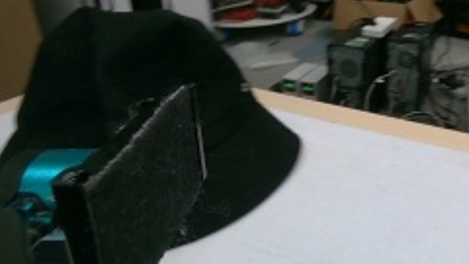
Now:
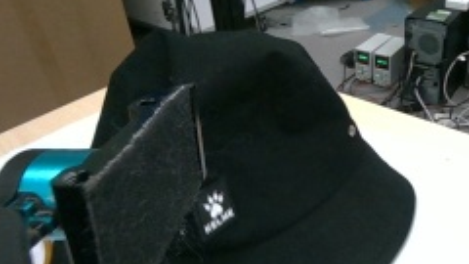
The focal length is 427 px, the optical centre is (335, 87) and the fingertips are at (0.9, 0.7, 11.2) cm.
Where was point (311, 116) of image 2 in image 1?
[209, 73]
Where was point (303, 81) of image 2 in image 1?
[202, 43]
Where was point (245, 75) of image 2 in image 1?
[154, 37]
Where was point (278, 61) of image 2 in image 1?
[181, 27]
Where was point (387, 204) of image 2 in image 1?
[274, 145]
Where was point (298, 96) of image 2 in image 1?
[198, 57]
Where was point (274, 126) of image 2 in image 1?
[180, 80]
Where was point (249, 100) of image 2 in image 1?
[158, 59]
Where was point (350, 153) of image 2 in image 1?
[243, 105]
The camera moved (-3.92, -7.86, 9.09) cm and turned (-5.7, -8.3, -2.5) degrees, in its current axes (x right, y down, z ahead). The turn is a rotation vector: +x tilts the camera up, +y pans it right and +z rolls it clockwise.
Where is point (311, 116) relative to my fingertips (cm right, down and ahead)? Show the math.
Match in image 1: (209, 73)
Lens distortion: small
Without the rotation = (209, 73) rotated by (5.7, 8.3, 2.5) degrees = (275, 27)
Parallax in y = 27 - 116 = -89 px
Pixels from centre = 27 - 87 = -60 px
Depth = (focal length × move down - pixels from centre × move ahead) / parallax = (427 × (-7.86) - (-60) × 9.09) / (-89) = (-3356.22 - (-545.4)) / (-89) = -2810.82 / (-89) = 31.6 cm
Right of the camera = (x - centre x) × depth / focal length = (311 - 335) × 31.6 / 427 = -1.8 cm
Down from the camera = (y - centre y) × depth / focal length = (116 - 87) × 31.6 / 427 = 2.1 cm
From the fingertips = (right, down, depth) - fingertips = (-1.8, 2.1, 31.6) - (0.9, 0.7, 11.2) = (-2.7, 1.4, 20.4) cm
Between the fingers? no
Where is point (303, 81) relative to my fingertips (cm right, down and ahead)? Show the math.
Match in image 1: (202, 43)
Lens distortion: small
Without the rotation = (202, 43) rotated by (5.7, 8.3, 2.5) degrees = (269, -3)
Parallax in y = -3 - 81 = -84 px
Pixels from centre = -3 - 87 = -90 px
Depth = (focal length × move down - pixels from centre × move ahead) / parallax = (427 × (-7.86) - (-90) × 9.09) / (-84) = (-3356.22 - (-818.1)) / (-84) = -2538.12 / (-84) = 30.2 cm
Right of the camera = (x - centre x) × depth / focal length = (303 - 335) × 30.2 / 427 = -2.3 cm
Down from the camera = (y - centre y) × depth / focal length = (81 - 87) × 30.2 / 427 = -0.4 cm
From the fingertips = (right, down, depth) - fingertips = (-2.3, -0.4, 30.2) - (0.9, 0.7, 11.2) = (-3.2, -1.1, 19.0) cm
Between the fingers? no
